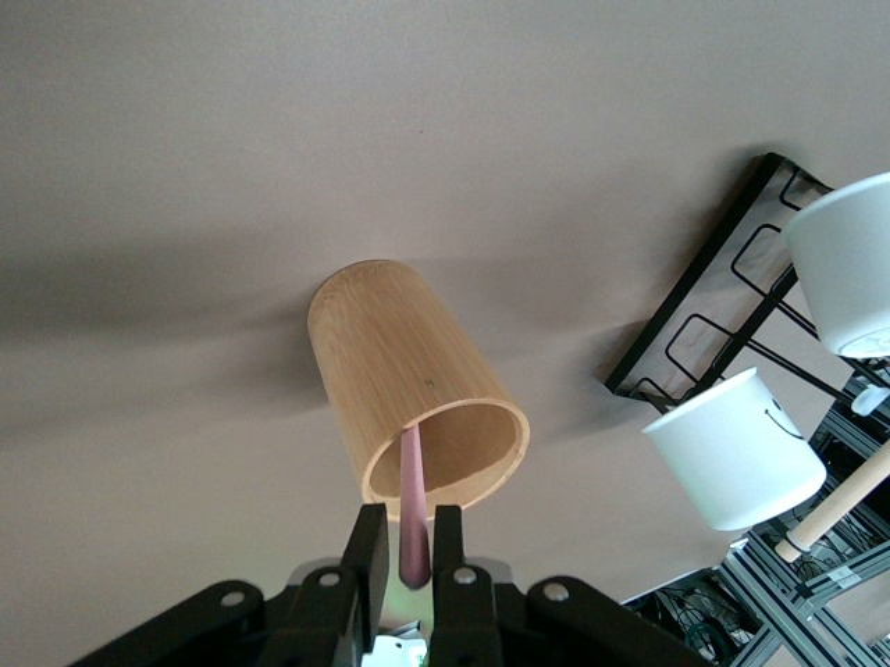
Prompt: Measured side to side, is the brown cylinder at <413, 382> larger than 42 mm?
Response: Yes.

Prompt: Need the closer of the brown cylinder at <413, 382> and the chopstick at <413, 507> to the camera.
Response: The chopstick.

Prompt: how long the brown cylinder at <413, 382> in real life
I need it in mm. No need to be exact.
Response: Approx. 142 mm.

